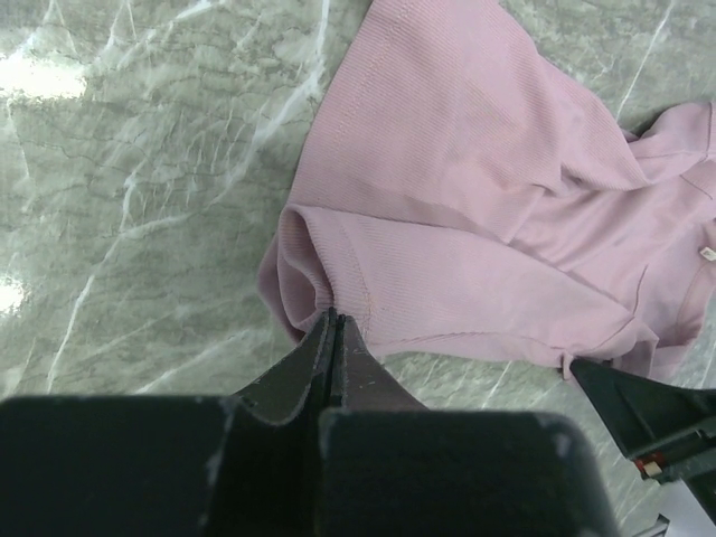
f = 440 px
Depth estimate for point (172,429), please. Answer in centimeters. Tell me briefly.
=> The z-distance from the camera to point (172,429) is 3.2 cm.
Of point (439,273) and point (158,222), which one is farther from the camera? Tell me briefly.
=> Of point (158,222) and point (439,273), the one sitting further away is point (439,273).
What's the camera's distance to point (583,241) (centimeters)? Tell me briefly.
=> Point (583,241) appears at a camera distance of 32.4 cm.
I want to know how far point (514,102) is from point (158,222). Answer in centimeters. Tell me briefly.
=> Point (158,222) lies at a distance from point (514,102) of about 20.7 cm.
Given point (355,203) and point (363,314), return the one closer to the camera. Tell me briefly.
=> Between point (355,203) and point (363,314), the one that comes first in depth is point (363,314).
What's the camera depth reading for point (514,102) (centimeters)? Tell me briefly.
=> Seen from the camera, point (514,102) lies at a depth of 25.7 cm.
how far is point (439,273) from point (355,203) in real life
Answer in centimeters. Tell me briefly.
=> The distance of point (355,203) from point (439,273) is about 6.3 cm.
